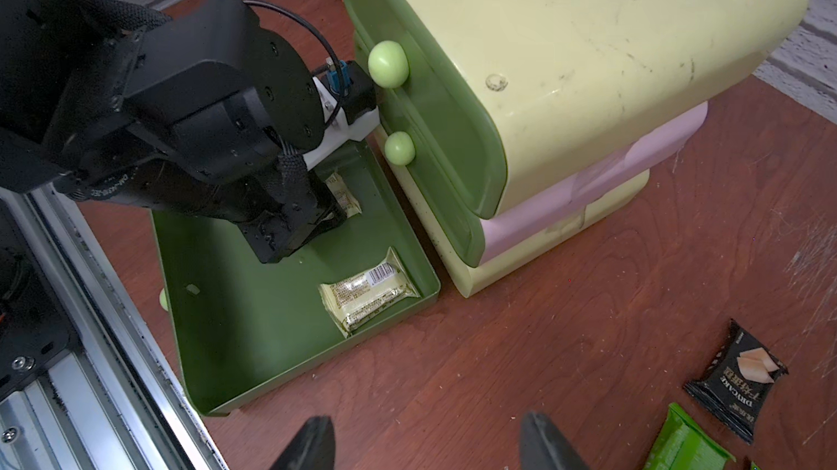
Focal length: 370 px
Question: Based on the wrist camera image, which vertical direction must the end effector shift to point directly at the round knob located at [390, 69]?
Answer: up

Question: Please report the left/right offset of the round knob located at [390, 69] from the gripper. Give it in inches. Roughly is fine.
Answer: 1 in to the left

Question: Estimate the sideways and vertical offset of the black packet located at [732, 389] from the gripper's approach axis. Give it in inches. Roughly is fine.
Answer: 10 in to the right, 6 in down

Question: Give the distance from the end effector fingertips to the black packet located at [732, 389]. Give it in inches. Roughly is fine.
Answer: 13 in

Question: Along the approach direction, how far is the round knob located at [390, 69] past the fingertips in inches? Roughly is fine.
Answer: 6 in

